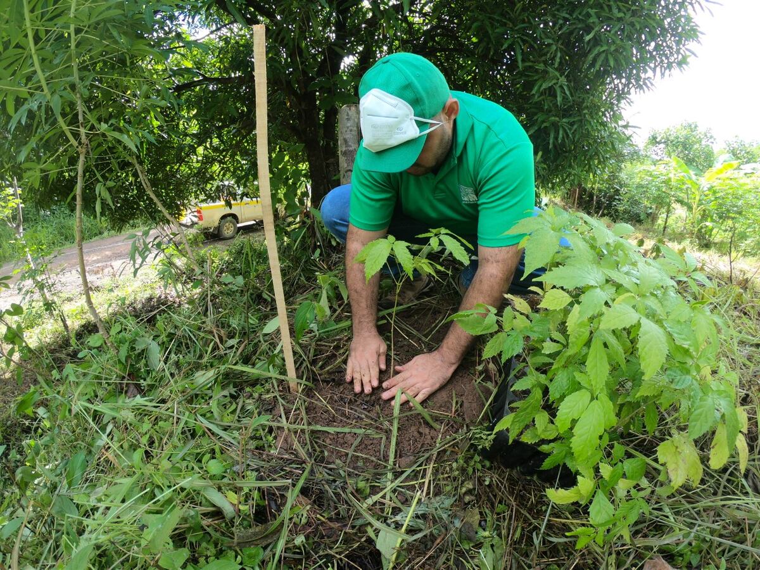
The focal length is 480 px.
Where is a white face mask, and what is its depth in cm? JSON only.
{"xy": [388, 121], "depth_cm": 102.1}
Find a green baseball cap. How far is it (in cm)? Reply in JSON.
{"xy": [398, 110], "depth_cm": 101.8}
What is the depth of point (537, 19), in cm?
150.4
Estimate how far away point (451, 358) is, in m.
1.112
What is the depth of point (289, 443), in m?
1.030
